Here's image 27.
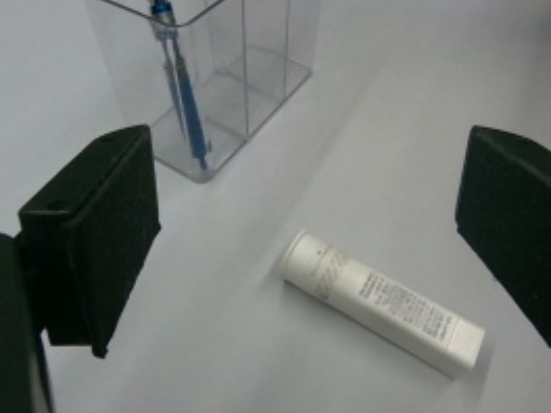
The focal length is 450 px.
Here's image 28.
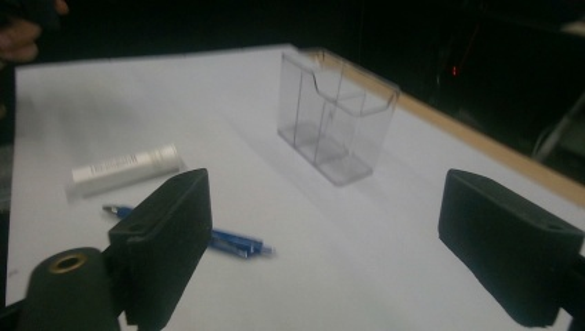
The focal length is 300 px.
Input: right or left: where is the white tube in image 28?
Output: Left.
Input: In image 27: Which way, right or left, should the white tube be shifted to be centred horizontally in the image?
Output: Left.
